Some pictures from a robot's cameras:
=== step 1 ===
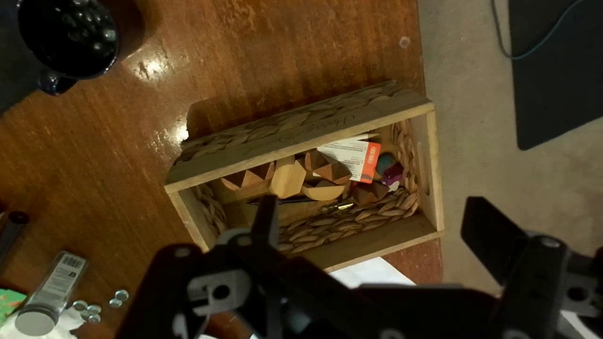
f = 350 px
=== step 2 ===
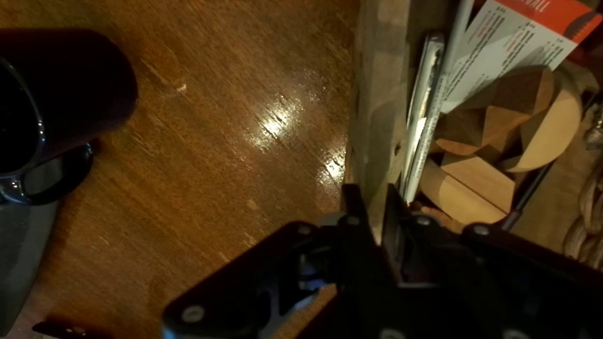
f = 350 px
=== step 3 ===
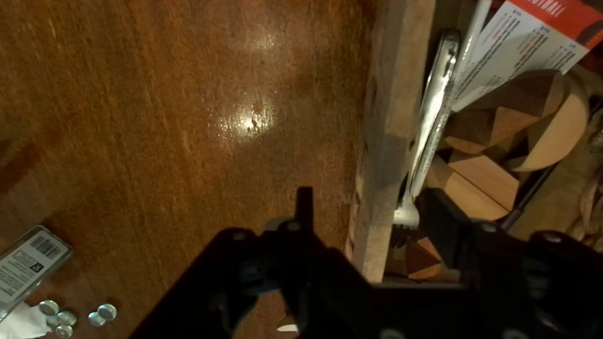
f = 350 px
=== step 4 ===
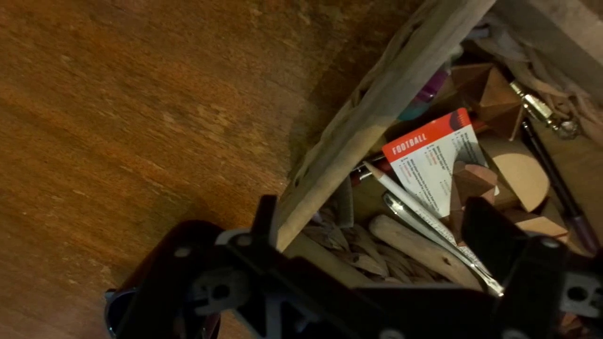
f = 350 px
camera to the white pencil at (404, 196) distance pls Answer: 276 mm.
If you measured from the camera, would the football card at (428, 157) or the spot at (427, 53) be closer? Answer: The spot at (427, 53).
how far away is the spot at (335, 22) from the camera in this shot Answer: 255 mm.
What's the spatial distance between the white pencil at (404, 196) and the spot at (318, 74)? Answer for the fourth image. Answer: 119 mm.
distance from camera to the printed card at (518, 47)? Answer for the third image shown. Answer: 220 mm.
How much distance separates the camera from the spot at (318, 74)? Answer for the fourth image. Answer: 271 mm.
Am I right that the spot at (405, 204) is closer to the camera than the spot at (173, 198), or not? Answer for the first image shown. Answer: No.
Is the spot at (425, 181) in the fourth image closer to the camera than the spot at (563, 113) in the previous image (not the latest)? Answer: No.
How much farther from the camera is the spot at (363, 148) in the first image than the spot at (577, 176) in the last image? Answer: 222 mm.
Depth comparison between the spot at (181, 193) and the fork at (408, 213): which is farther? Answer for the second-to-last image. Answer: The spot at (181, 193).
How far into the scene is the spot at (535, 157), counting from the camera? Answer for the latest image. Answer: 252 mm.
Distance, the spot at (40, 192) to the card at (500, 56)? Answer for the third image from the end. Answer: 336 mm.
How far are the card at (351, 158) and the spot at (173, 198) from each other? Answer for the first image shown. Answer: 249 mm.
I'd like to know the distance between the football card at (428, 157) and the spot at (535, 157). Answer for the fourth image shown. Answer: 74 mm.
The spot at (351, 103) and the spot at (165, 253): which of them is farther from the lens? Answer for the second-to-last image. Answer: The spot at (165, 253).
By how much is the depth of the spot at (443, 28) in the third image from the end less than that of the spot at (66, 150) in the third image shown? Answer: 80 mm.
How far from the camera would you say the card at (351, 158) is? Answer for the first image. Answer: 497 mm.
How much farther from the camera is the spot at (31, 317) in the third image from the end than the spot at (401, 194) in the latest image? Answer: 127 mm.
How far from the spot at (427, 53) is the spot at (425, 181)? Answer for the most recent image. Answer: 150 mm.
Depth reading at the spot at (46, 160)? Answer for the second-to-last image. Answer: 305 mm.
